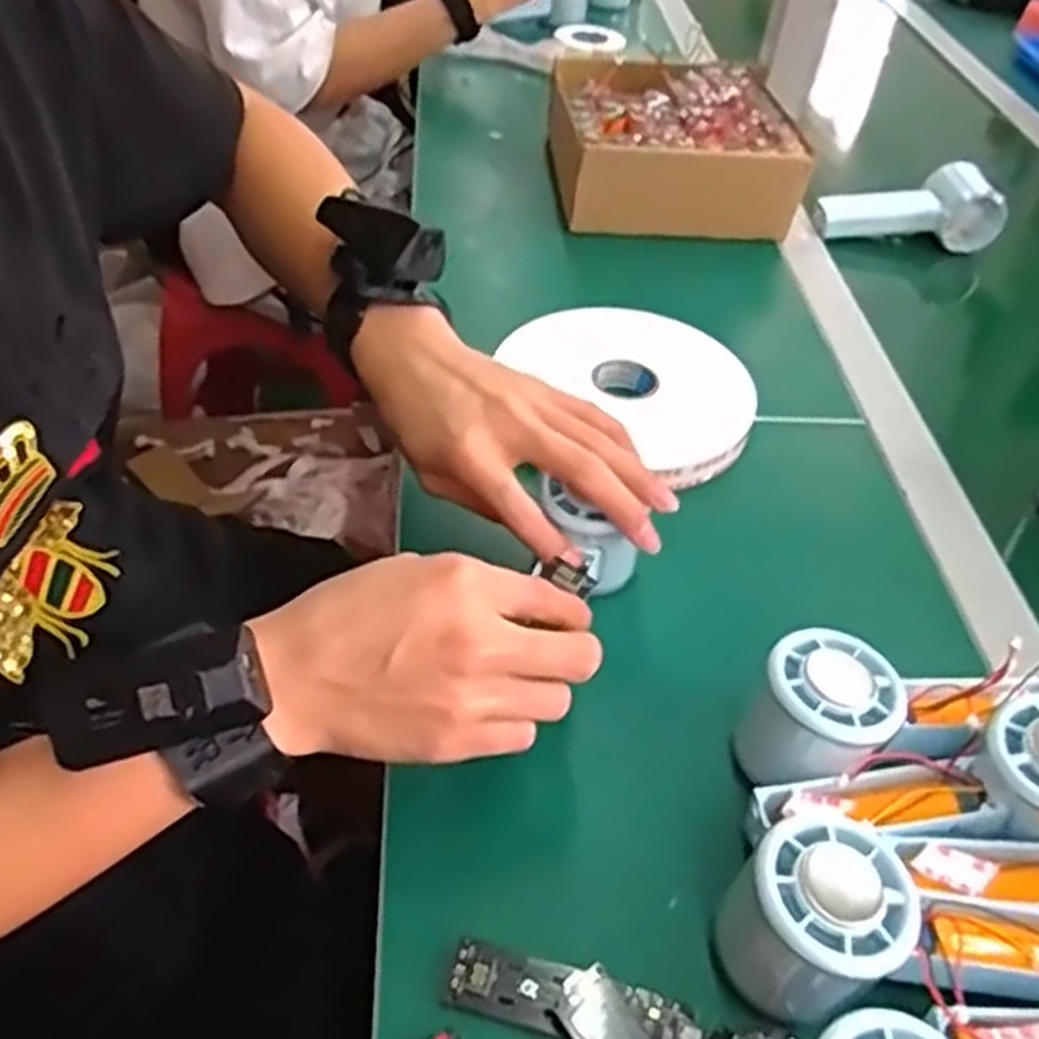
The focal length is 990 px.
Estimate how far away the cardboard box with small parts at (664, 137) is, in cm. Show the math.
Edge pixels: (547, 145), (812, 155)
Real span ~ 22.4 cm
Span in pixels = sqrt((812 - 547)**2 + (155 - 145)**2) = 265 px
Depth = focal length * real span / span in pixels = 990 * 22.4 / 265 = 83.7 cm
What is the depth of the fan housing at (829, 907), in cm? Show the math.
Edge pixels: (727, 979), (894, 851)
Real span ~ 7.7 cm
Span in pixels = sqrt((894 - 727)**2 + (979 - 851)**2) = 210 px
Depth = focal length * real span / span in pixels = 990 * 7.7 / 210 = 36.3 cm
